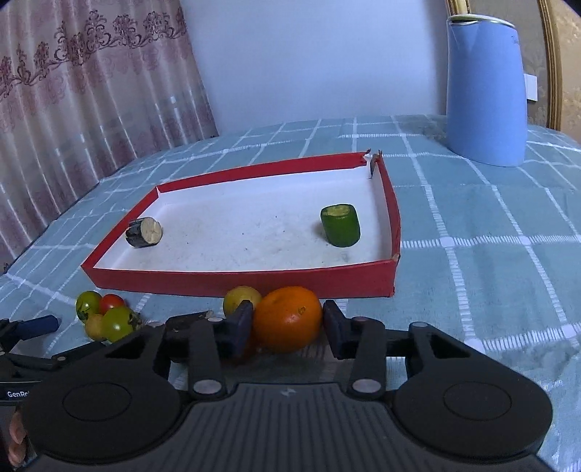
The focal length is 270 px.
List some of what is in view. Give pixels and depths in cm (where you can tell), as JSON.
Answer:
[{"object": "red tray", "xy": [254, 281], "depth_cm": 19.0}, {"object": "blue kettle", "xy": [484, 87], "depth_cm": 25.6}, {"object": "yellow fruit", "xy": [239, 299]}]

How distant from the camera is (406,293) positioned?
0.18 meters

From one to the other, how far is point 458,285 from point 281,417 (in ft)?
0.59

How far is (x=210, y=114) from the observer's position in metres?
1.34

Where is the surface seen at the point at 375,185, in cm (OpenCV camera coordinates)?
(9.8, -6.2, 28.6)

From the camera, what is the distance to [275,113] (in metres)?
1.18

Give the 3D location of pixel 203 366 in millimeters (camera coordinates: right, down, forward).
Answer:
(-22, 33, 65)

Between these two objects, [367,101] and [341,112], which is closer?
[367,101]

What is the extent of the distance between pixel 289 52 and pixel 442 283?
3.746 ft

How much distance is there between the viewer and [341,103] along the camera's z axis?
3.300 ft

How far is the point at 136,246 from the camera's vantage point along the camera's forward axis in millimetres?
297

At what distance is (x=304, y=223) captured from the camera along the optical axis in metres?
0.27

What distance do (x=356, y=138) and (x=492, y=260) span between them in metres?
0.35

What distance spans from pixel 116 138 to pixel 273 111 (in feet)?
2.42

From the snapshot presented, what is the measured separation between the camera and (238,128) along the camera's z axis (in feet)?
4.33

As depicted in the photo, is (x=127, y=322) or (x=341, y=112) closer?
(x=127, y=322)

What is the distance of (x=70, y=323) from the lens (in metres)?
0.21

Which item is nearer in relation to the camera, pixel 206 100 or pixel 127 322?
pixel 127 322
